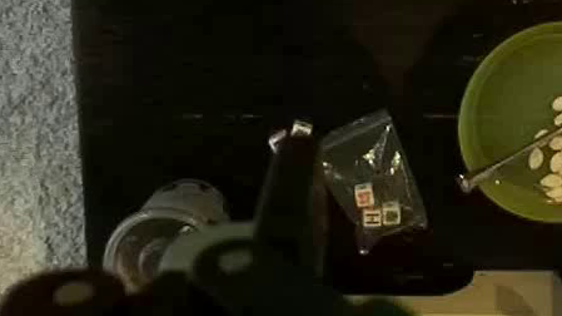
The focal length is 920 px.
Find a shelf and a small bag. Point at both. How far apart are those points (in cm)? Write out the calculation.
Shelf: pixel (518, 294), depth ≈ 84.8 cm
Small bag: pixel (374, 181), depth ≈ 83.7 cm
Gap across the image ≈ 17.0 cm
Depth gap = 84.8 − 83.7 = 1.1 cm
Total distance = √(gap across the image² + depth gap²) = √(17.0² + 1.1²) = 17.0 cm
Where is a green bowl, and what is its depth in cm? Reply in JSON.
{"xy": [543, 105], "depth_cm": 81.6}
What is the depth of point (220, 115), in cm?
82.7
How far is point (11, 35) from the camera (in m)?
1.231
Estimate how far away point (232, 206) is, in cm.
84.5
